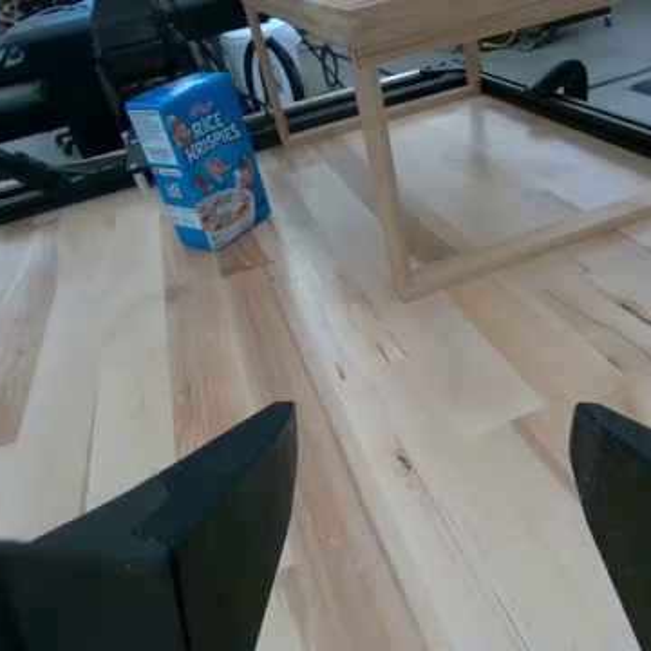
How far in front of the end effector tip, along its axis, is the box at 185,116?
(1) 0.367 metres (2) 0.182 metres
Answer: (1)
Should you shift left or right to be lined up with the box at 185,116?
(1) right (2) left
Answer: (2)
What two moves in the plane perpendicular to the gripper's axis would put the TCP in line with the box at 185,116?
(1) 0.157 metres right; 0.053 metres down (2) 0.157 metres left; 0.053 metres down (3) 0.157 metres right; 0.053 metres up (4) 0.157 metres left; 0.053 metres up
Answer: (4)
